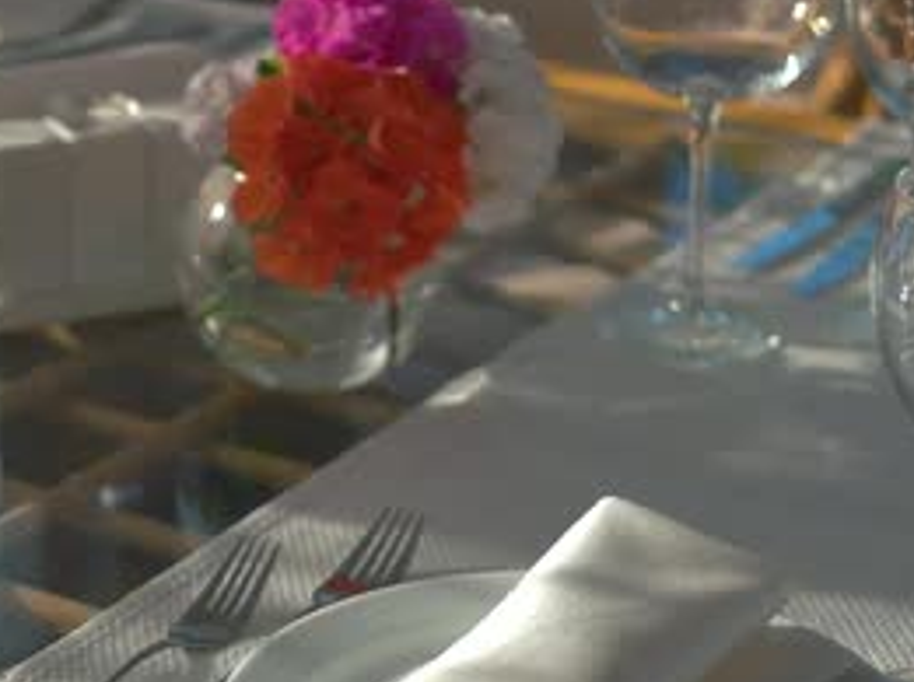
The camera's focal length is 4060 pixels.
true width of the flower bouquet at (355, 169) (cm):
14
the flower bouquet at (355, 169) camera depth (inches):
67
